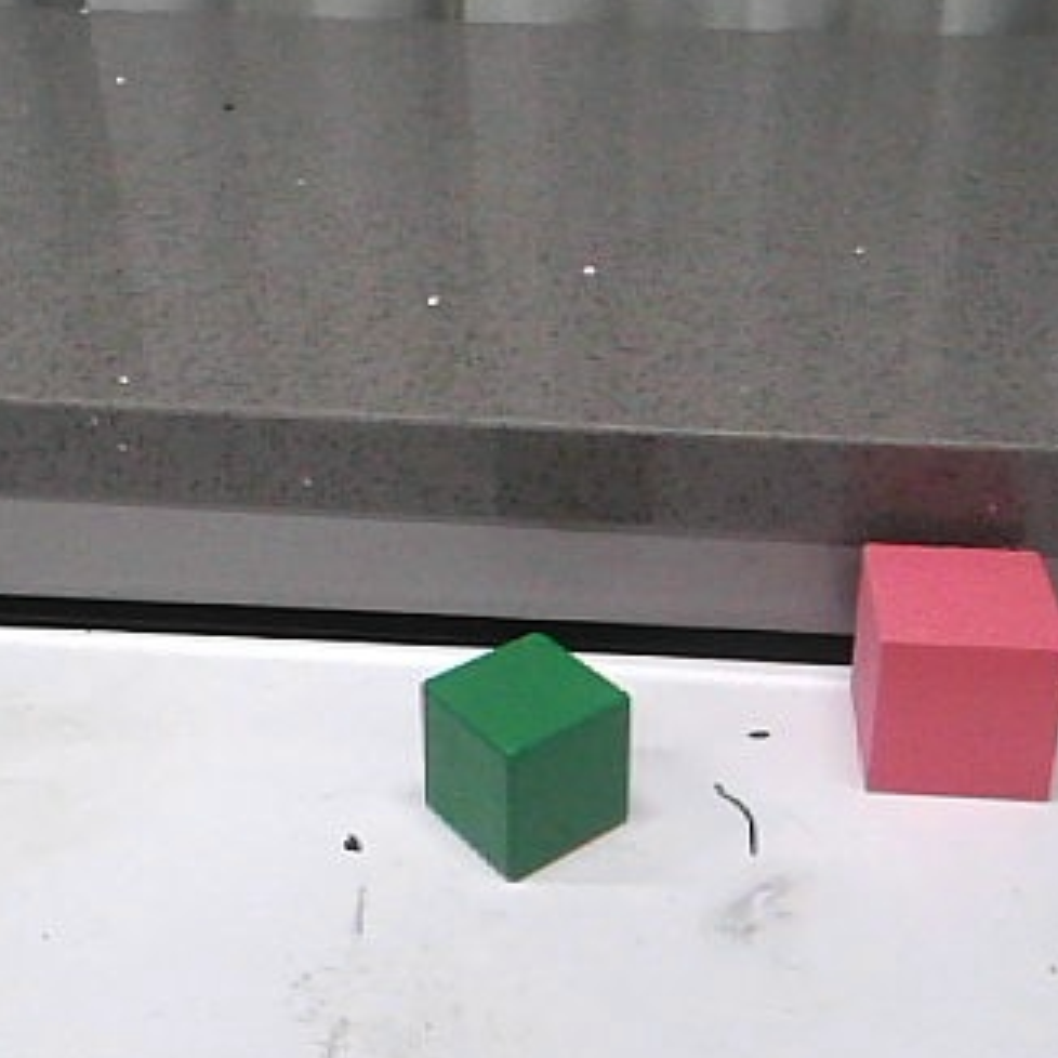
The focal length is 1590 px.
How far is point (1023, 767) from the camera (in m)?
0.516
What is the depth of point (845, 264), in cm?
70.0
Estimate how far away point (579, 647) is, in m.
0.602
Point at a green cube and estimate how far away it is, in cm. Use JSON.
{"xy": [527, 731], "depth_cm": 47.5}
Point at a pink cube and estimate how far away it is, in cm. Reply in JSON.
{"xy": [959, 624], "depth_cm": 50.6}
